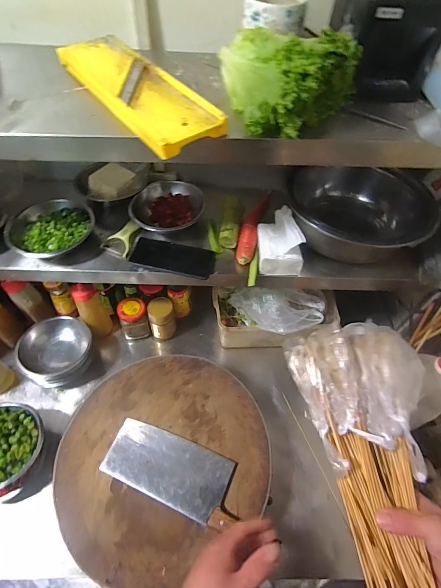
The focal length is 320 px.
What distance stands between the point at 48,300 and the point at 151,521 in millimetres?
599

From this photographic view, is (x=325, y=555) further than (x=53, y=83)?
Yes

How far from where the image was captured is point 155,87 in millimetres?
464

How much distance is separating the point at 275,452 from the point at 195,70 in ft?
2.538

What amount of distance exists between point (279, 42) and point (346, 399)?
48.4 centimetres

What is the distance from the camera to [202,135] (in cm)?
40.3

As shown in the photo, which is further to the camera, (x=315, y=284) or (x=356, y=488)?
(x=315, y=284)

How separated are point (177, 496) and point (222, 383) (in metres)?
0.233

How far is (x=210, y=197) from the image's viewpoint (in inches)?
32.50

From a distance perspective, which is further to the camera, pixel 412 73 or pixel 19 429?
pixel 19 429

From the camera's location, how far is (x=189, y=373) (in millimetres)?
729

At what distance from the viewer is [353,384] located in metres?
0.456

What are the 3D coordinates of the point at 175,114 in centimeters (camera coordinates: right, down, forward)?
(-6.0, -23.7, 42.0)

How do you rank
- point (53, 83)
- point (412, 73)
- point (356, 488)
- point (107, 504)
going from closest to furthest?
1. point (356, 488)
2. point (412, 73)
3. point (53, 83)
4. point (107, 504)

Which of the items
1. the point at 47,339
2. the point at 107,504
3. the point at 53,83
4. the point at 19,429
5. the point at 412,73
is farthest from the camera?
the point at 47,339

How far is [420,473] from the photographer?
0.406 meters

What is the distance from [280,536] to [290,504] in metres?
0.060

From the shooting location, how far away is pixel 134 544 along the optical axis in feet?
1.817

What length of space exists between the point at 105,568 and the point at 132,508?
90 mm

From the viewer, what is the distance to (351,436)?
1.473 ft

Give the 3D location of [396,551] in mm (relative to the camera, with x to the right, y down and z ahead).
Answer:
(211, 308, 382)

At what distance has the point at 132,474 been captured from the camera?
0.607 m

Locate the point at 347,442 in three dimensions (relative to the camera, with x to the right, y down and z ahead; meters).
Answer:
(0.179, 0.209, 0.448)
